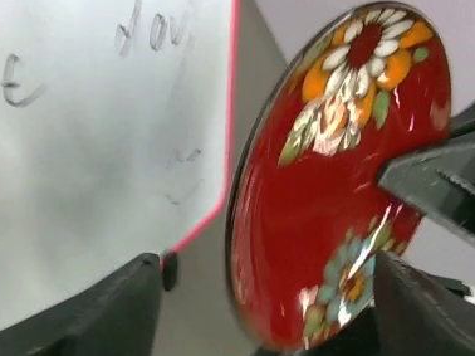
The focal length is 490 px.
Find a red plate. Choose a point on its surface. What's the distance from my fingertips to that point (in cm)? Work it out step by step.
Where the fingertips would meet: pixel (264, 262), depth: about 14.9 cm
Red plate: pixel (362, 98), depth: about 22.1 cm
Forward = object depth - fingertip depth = 22.1 - 14.9 = 7.2 cm
Right of the fingertips: about 4.4 cm
Down from the fingertips: about -6.4 cm
Distance = sqrt(forward^2 + right^2 + down^2) = sqrt(7.2^2 + 4.4^2 + (-6.4)^2) = 10.6 cm
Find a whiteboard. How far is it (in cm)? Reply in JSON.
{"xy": [44, 40], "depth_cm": 20.5}
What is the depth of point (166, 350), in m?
0.37
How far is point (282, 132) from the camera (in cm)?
18.3
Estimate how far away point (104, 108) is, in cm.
25.3
